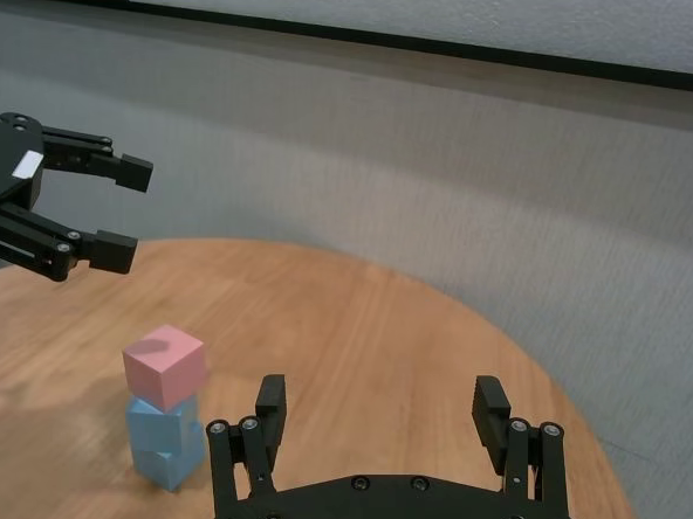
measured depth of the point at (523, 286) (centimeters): 48
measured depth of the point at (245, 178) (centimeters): 62
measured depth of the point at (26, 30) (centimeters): 72
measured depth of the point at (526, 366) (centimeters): 41
